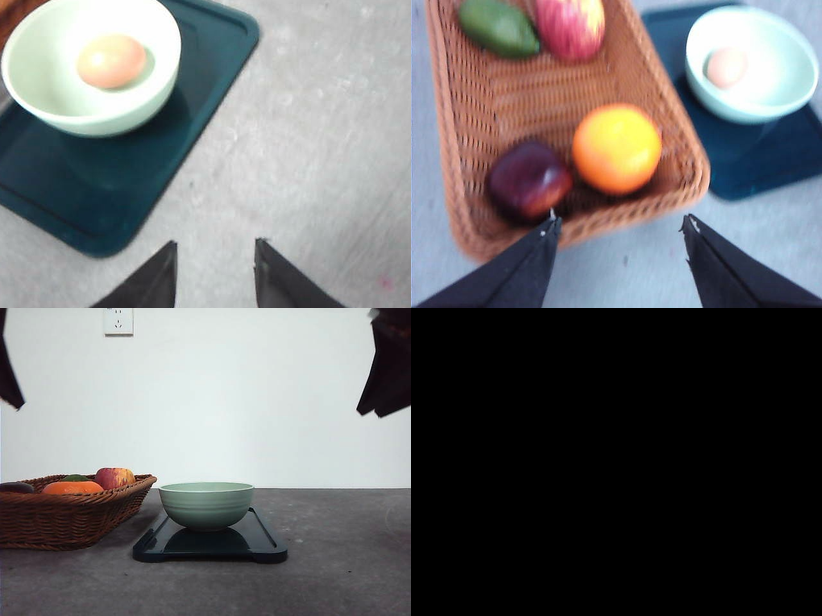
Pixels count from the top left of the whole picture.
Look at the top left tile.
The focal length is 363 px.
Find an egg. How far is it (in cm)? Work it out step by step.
Position in the image: (111, 61)
Edges: (80, 77), (142, 46)
Size in the image = √((142 − 80)² + (77 − 46)²) = 69 px
True size ≈ 5.8 cm
Distance = focal length × true size / size in the image = 363 × 5.8 / 69 = 30.5 cm
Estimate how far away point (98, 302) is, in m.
0.08
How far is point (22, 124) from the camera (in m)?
0.32
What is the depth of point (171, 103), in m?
0.33
